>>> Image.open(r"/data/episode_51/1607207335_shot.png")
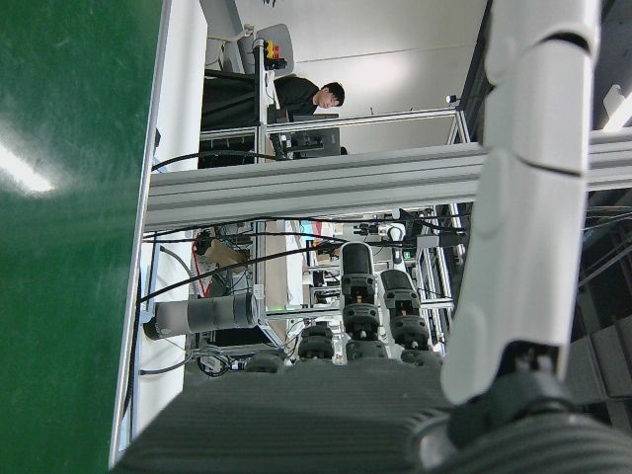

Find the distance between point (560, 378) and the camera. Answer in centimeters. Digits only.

8.6

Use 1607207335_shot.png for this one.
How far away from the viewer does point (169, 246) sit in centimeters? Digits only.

101.4

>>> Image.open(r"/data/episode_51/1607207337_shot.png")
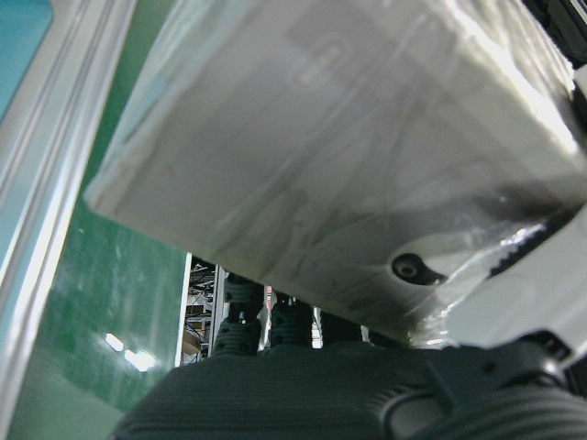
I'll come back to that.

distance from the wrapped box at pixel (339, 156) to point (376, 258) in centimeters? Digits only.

3.2

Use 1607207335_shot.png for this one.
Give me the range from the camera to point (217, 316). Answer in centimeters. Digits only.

94.5

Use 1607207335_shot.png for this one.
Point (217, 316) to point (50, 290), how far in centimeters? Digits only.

72.5

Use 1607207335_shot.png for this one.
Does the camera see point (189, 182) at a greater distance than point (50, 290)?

yes

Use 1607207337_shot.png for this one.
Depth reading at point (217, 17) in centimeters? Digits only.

7.7

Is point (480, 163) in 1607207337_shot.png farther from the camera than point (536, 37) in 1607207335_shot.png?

no

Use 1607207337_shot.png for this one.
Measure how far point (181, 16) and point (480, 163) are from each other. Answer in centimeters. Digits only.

7.2

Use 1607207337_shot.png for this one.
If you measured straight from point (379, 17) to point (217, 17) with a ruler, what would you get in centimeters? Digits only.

2.9

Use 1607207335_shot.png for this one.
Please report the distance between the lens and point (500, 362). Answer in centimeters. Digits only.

8.8

